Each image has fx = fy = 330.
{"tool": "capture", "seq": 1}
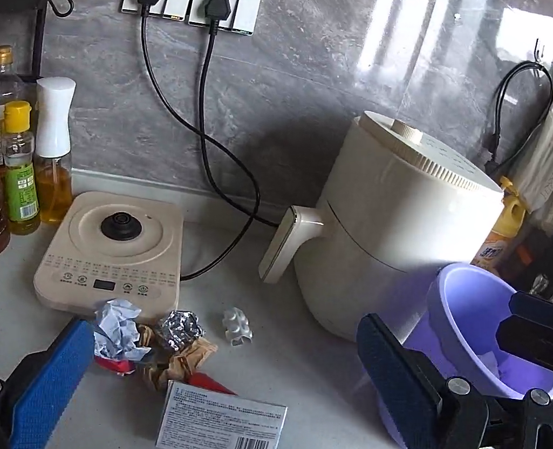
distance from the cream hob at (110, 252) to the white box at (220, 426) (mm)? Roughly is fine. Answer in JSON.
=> {"value_mm": 249}
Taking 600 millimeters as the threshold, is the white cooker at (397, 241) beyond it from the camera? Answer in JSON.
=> {"value": false}
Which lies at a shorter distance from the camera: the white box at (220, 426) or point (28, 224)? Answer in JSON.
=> {"value": "white box at (220, 426)"}
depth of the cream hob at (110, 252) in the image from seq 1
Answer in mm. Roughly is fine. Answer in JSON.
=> {"value_mm": 372}
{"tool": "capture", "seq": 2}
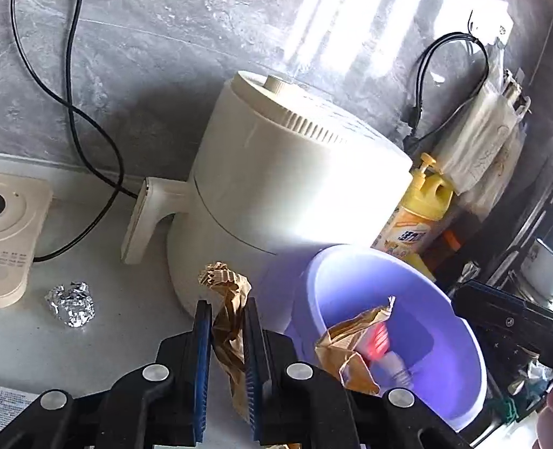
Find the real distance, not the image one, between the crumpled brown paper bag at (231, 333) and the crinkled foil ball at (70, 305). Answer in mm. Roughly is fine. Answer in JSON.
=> {"value_mm": 238}
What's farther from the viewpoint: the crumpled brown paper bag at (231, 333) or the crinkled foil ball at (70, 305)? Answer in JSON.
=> {"value": "crinkled foil ball"}
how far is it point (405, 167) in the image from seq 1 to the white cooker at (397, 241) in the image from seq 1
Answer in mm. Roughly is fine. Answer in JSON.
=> {"value_mm": 77}
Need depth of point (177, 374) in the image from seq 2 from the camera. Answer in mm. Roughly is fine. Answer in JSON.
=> {"value_mm": 76}
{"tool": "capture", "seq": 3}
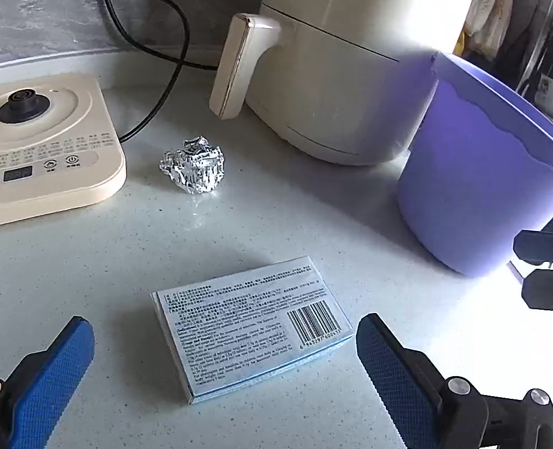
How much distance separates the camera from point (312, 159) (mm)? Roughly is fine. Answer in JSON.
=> {"value_mm": 358}
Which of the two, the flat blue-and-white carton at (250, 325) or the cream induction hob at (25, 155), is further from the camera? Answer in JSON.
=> {"value": "cream induction hob"}
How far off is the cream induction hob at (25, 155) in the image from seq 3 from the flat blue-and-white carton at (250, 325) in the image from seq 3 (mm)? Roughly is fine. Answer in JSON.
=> {"value_mm": 215}
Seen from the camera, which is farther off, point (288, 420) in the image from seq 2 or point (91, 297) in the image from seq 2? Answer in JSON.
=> {"value": "point (91, 297) in the image from seq 2"}
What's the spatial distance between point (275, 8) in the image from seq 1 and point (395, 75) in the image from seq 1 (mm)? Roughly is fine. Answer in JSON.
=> {"value_mm": 210}
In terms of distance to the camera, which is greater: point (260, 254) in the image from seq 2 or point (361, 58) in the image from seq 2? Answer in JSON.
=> {"value": "point (361, 58) in the image from seq 2"}
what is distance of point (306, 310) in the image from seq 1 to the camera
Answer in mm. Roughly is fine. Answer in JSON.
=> {"value_mm": 448}
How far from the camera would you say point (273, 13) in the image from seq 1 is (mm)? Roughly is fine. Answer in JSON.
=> {"value_mm": 382}
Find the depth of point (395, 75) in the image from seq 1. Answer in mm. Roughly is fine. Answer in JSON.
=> {"value_mm": 462}
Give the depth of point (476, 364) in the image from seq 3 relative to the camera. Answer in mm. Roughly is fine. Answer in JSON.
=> {"value_mm": 229}
